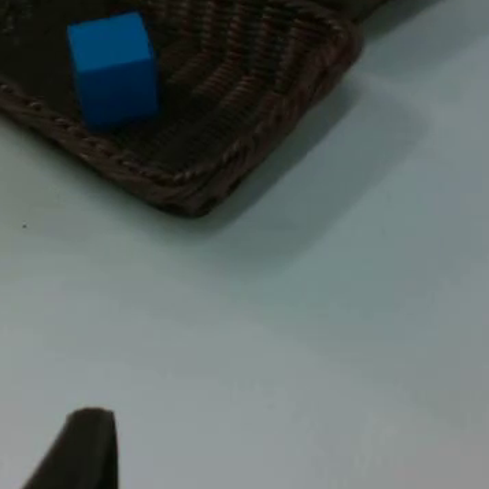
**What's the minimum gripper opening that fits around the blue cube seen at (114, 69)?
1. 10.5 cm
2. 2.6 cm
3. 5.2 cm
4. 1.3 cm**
3

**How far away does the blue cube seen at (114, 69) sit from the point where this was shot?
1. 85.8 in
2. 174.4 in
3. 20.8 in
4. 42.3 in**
3

